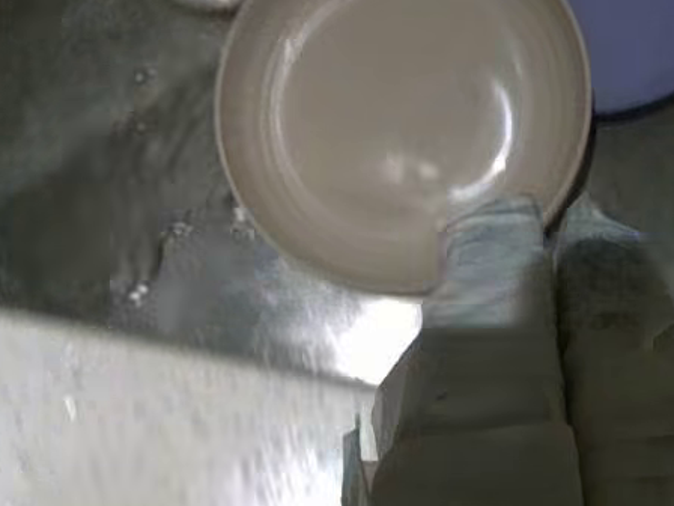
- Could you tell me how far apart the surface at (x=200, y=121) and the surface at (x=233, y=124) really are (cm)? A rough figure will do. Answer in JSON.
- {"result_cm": 5}
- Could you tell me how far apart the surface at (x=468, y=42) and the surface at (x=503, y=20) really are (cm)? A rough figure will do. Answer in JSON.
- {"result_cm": 2}
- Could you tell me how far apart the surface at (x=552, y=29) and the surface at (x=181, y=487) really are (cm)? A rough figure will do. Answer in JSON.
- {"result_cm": 32}
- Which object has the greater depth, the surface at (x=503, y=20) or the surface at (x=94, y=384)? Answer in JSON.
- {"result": "surface at (x=503, y=20)"}
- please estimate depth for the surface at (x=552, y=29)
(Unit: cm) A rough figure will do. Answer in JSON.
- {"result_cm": 49}
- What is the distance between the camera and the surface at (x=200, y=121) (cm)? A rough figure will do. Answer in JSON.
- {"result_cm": 57}
